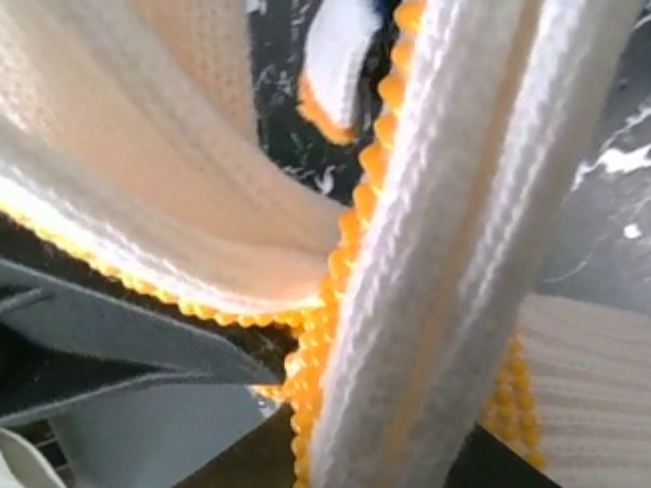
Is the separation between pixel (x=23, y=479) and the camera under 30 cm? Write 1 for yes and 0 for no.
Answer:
0
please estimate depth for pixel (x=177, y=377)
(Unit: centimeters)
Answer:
12.5 cm
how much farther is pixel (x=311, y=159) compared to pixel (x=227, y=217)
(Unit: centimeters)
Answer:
32.5 cm
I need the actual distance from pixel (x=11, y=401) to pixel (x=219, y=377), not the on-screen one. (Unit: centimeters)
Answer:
5.5 cm
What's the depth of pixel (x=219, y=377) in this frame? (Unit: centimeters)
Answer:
11.7 cm
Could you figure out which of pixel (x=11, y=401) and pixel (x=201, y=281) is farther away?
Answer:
pixel (x=11, y=401)
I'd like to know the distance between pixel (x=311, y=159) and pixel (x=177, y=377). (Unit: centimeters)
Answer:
30.0 cm
